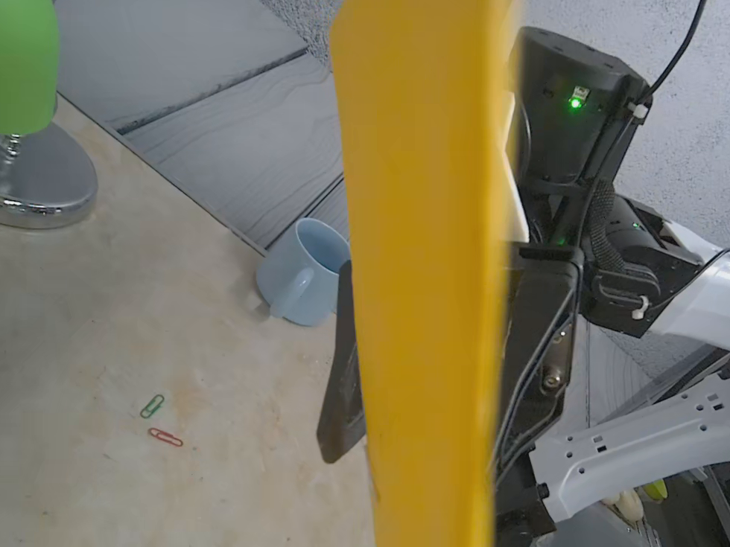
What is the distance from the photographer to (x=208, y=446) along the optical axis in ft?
1.446

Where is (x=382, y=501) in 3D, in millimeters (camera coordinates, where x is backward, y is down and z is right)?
(-113, 51, 4)

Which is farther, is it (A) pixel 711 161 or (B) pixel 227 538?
(A) pixel 711 161

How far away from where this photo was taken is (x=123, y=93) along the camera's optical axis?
701 millimetres

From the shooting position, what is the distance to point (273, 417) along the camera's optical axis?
50.4 cm

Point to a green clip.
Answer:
(153, 407)

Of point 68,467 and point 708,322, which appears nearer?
point 708,322

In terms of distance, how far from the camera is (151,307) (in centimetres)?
50.7

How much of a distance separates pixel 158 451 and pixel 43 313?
14.0 centimetres

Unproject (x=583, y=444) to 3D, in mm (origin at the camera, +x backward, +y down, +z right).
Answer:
(-427, 148, 202)

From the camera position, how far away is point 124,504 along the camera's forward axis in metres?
0.367

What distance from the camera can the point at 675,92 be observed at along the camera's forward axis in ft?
1.916

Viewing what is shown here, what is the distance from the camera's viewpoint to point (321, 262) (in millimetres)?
629

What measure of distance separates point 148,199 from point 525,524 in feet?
1.715

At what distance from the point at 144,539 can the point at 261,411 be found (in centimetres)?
16.2

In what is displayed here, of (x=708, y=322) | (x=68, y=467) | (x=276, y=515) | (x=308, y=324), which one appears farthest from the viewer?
(x=308, y=324)

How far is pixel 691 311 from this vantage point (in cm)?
29.9

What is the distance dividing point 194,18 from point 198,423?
1.495 ft
